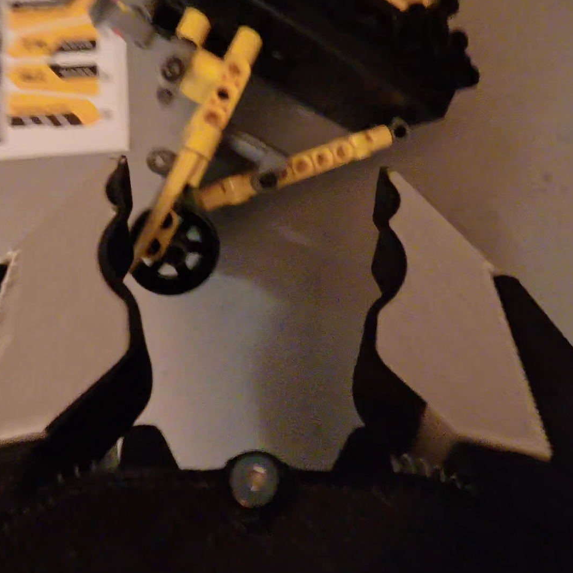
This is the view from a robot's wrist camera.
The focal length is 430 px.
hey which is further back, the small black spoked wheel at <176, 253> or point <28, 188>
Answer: Of the pair the small black spoked wheel at <176, 253> and point <28, 188>, the one farther out is point <28, 188>.
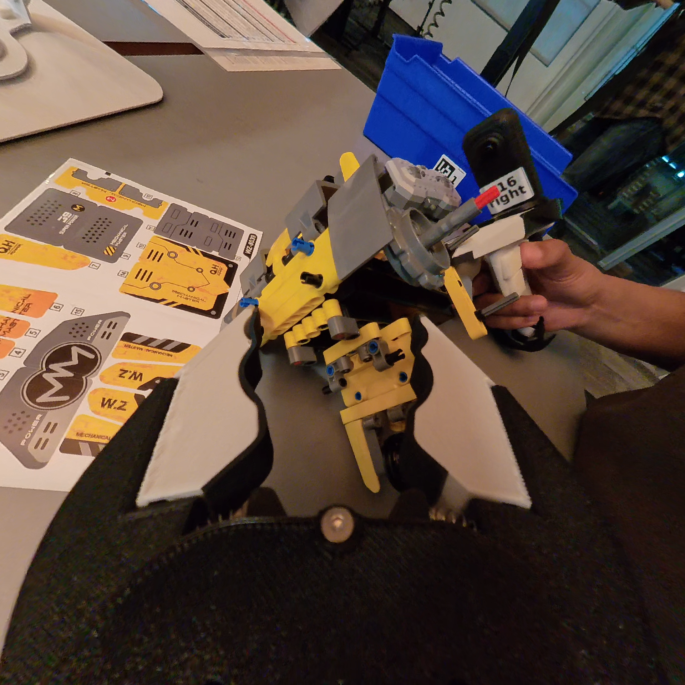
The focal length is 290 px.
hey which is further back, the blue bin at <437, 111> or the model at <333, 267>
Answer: Of the pair the blue bin at <437, 111> and the model at <333, 267>, the one farther out is the blue bin.
